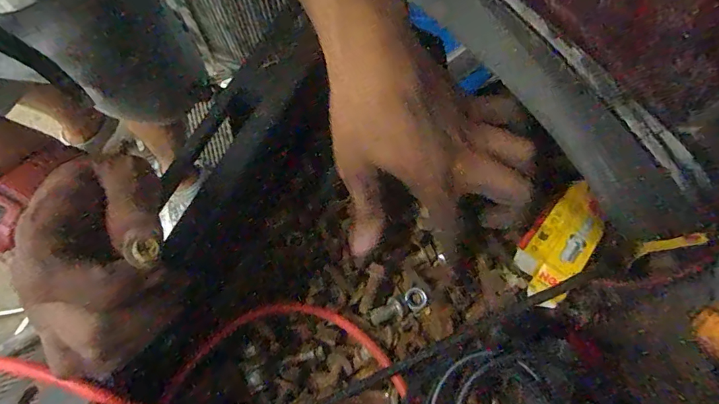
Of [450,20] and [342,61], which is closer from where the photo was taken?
[450,20]

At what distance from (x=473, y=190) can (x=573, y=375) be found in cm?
15.3

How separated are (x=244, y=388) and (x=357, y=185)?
0.171 meters

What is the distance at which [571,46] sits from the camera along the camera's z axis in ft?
0.678

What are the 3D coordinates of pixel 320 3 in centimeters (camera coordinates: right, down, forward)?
(-2.3, -11.7, 25.3)

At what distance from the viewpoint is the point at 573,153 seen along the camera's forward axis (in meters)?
0.243

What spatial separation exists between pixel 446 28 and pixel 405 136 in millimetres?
66

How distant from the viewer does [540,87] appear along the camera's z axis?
0.226 meters

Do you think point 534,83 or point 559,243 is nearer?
point 534,83

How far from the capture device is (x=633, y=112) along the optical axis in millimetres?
213

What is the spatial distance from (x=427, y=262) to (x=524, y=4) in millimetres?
203

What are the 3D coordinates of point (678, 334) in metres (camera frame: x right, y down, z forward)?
(0.207, 0.086, 0.277)

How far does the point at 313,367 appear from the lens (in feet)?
1.049

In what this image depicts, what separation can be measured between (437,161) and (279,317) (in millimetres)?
168

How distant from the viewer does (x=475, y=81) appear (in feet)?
0.792

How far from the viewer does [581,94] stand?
0.714ft

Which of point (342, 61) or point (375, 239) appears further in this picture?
point (375, 239)

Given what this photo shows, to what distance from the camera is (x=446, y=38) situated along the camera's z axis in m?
0.234

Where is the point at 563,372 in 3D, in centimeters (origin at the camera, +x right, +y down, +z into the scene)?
(14.6, 12.1, 30.5)

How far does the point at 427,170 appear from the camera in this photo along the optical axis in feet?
0.890

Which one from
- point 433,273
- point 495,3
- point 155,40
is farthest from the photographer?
point 155,40

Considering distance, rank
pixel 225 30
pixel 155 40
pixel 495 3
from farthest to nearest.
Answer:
pixel 225 30, pixel 155 40, pixel 495 3

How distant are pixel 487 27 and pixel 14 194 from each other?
0.280m
